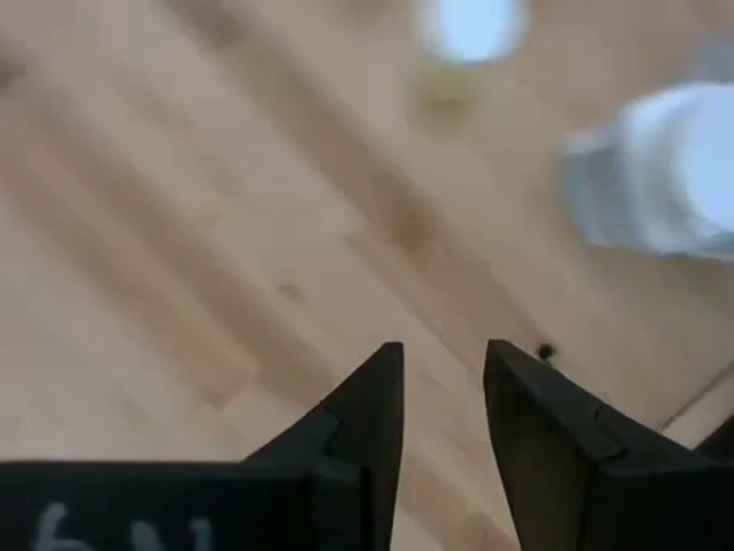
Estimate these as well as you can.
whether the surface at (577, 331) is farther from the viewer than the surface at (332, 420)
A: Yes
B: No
A: Yes
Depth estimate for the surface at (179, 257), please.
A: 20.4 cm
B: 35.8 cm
B: 35.8 cm
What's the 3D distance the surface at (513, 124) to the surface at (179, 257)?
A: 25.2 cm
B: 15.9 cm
A: 25.2 cm
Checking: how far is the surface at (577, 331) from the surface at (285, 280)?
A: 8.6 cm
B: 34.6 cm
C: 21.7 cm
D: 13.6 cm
C: 21.7 cm
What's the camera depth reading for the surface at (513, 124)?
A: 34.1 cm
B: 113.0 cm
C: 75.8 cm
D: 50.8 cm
A: 34.1 cm
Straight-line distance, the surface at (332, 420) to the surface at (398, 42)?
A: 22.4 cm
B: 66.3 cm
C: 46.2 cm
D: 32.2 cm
D: 32.2 cm
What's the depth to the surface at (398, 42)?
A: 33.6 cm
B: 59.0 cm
A: 33.6 cm
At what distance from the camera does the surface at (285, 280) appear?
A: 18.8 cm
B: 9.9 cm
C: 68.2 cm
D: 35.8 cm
D: 35.8 cm
